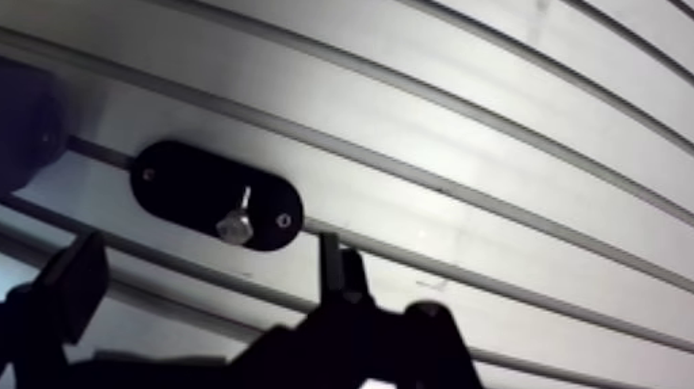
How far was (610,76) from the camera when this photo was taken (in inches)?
12.72

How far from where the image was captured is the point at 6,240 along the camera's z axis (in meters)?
0.283

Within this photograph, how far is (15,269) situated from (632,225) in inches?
16.77

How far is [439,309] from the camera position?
0.122 metres

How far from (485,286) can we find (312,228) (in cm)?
12.5

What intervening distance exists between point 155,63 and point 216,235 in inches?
4.22

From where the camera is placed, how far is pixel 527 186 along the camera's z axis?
0.326 m

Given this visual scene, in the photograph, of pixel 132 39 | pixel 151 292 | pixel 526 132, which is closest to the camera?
pixel 132 39

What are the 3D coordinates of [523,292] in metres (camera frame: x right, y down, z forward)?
(0.125, 0.068, 0.345)

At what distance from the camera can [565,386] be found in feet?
1.187

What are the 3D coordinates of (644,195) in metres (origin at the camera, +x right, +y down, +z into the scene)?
(0.229, 0.001, 0.351)

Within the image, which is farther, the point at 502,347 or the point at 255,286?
the point at 502,347

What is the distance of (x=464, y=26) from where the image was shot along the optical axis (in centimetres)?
31.1

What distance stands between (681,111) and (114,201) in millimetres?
406

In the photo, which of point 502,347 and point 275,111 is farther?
point 502,347

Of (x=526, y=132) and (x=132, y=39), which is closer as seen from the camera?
(x=132, y=39)

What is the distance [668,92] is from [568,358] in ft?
0.700

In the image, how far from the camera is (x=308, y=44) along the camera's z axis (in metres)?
0.299

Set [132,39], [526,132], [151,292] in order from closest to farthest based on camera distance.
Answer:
[132,39]
[151,292]
[526,132]

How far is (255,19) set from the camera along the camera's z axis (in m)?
0.290

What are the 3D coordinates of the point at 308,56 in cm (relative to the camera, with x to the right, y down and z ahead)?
(-2.2, -8.0, 29.4)

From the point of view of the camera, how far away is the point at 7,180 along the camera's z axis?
24.9 centimetres

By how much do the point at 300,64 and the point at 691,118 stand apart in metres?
0.303
